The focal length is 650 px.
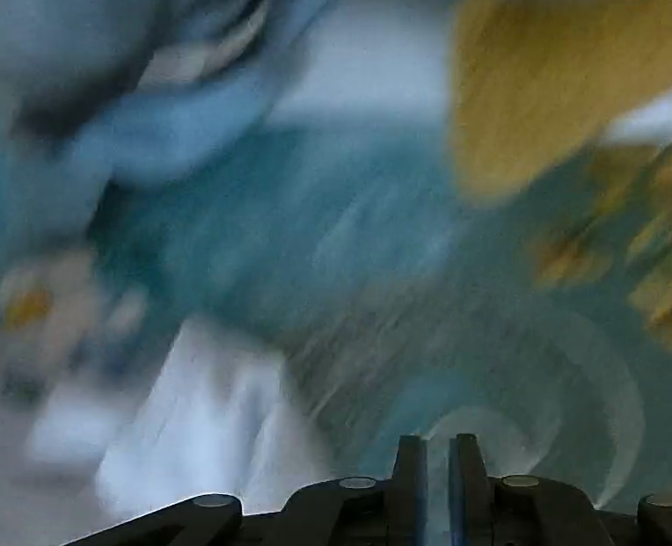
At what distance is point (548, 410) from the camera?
8.81 inches

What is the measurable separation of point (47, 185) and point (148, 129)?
0.063 meters

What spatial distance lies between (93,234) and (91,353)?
0.063 meters

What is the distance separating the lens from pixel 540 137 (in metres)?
0.202

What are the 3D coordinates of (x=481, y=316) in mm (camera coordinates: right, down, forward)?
(56, 16, 247)

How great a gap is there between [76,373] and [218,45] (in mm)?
155

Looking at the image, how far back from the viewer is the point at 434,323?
0.250m

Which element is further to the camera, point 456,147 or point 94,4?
point 94,4

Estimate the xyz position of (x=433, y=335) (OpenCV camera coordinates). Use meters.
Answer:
(0.037, 0.024, 0.248)

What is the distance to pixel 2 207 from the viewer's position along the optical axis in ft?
1.127

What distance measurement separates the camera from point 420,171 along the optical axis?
28.3cm

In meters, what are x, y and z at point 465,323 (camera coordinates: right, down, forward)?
(0.049, 0.019, 0.247)

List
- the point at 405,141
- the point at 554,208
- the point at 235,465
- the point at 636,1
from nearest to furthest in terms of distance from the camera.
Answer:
the point at 636,1 → the point at 235,465 → the point at 554,208 → the point at 405,141

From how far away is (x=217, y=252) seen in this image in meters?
0.290

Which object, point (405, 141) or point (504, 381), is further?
point (405, 141)

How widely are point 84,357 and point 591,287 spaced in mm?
221

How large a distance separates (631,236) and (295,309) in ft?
0.461

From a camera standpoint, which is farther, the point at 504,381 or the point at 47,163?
the point at 47,163

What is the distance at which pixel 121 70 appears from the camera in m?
0.237

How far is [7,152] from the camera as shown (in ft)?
0.886

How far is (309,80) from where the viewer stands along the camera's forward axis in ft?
0.922

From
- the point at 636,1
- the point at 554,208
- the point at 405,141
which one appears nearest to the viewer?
the point at 636,1

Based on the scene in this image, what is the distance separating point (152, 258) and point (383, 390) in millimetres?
127
